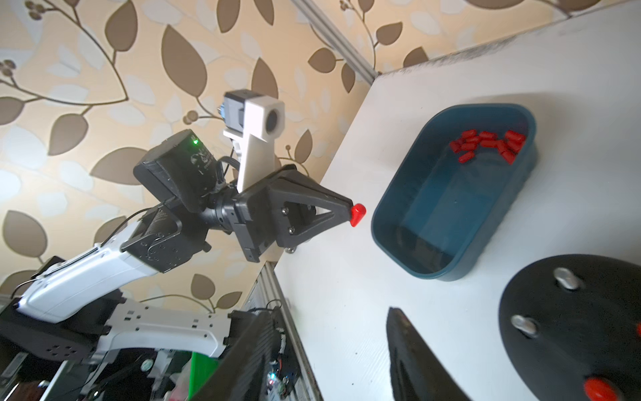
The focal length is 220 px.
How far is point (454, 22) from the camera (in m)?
0.465
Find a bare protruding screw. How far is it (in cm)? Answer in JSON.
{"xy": [568, 280], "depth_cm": 15.3}
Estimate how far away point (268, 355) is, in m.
0.096
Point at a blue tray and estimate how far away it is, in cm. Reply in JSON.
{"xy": [444, 205], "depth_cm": 37.7}
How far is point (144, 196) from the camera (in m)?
0.638
